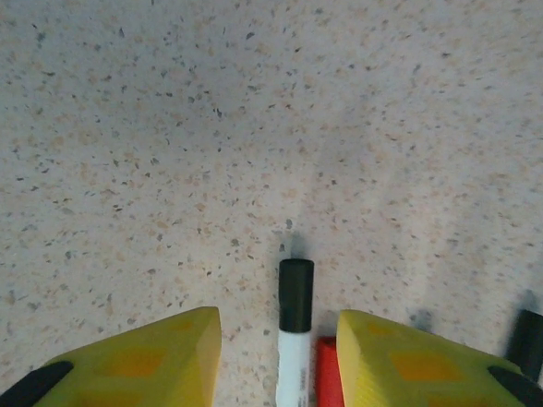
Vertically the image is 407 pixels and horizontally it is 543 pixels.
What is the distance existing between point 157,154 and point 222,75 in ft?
0.157

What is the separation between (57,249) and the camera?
0.157 metres

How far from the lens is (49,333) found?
156mm

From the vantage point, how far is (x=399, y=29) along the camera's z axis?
0.181 meters

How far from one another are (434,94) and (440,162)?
0.117 ft

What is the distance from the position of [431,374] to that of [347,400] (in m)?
0.022

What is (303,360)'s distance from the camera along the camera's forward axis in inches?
6.22

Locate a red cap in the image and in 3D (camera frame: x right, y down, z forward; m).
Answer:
(326,379), at (0.025, 0.079, 0.161)

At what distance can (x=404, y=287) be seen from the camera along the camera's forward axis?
180 millimetres

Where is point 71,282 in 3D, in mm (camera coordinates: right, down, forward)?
(-88, 35, 157)

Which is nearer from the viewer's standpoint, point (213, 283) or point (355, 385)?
point (355, 385)

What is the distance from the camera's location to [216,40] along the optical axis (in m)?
0.167

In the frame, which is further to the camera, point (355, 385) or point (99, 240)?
point (99, 240)

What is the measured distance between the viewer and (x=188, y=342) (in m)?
0.071

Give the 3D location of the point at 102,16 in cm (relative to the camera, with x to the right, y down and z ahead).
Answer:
(-7.6, -8.5, 16.0)

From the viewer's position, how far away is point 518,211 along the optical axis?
190 millimetres

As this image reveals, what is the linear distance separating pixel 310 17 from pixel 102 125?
111 millimetres

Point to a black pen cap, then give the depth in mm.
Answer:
[296,294], 157 mm
